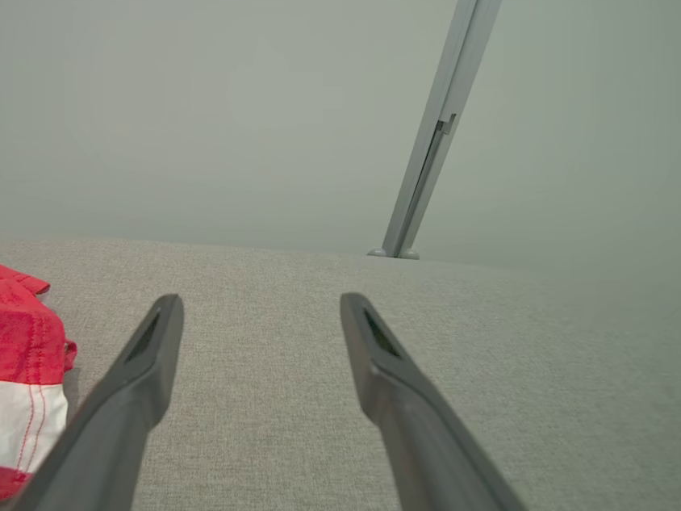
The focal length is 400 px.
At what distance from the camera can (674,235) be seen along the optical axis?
98.2 cm

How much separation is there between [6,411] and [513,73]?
819mm

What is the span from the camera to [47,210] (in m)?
0.637

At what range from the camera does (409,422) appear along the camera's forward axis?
0.072 metres

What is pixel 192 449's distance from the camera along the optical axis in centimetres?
20.5

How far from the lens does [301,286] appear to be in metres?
0.387

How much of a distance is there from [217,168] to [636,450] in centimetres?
63.6

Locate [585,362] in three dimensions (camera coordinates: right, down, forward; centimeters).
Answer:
(20.7, 9.2, 36.6)

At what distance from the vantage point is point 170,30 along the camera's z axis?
0.567 m

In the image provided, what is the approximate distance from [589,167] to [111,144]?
2.909ft

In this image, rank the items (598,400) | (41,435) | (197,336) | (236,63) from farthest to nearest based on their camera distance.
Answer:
(236,63), (598,400), (197,336), (41,435)

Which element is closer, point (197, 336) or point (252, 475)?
point (252, 475)

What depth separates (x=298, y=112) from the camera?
2.197 feet

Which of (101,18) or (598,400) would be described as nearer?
(598,400)

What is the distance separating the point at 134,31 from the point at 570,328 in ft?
2.221

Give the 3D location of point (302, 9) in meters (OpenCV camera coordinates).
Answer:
(-0.057, -0.366, 0.600)

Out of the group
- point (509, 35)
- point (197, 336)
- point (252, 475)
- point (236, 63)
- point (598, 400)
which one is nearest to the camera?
point (252, 475)

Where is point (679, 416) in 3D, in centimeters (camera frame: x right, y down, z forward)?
(25.9, 12.3, 33.0)

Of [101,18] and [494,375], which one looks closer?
[494,375]

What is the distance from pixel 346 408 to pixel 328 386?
2.0 cm

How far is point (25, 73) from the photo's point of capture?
21.19 inches

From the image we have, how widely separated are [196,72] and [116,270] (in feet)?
1.284

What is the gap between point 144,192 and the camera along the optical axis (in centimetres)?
66.5
